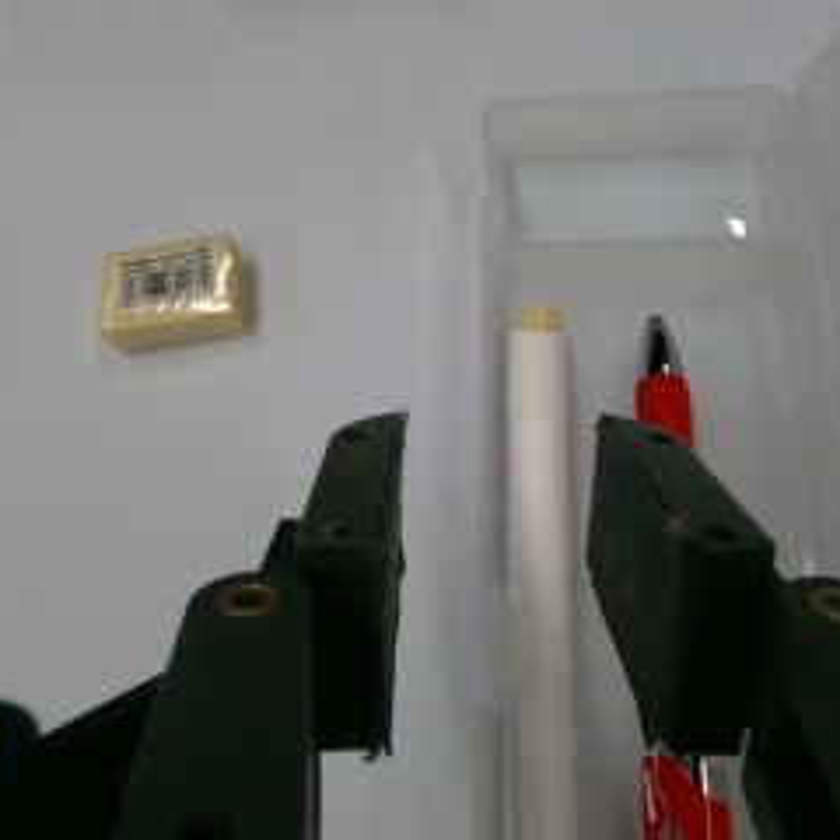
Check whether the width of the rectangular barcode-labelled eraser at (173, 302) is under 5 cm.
yep

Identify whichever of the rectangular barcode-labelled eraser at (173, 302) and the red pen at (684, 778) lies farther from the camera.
the rectangular barcode-labelled eraser

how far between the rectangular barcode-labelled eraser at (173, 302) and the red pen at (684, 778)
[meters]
0.146 m

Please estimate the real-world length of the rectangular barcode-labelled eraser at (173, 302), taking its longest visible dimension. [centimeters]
3.5 cm

